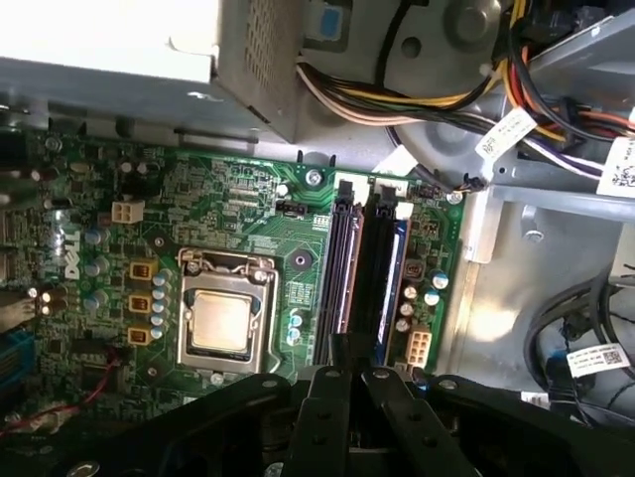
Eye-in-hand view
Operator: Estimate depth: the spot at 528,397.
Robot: About 20.8 centimetres.
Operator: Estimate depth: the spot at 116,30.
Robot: About 5.4 centimetres.
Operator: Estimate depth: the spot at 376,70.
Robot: About 19.6 centimetres.
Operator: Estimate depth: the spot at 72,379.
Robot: About 22.2 centimetres.
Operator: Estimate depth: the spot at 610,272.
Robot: About 16.3 centimetres.
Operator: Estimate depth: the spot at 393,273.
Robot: About 18.3 centimetres.
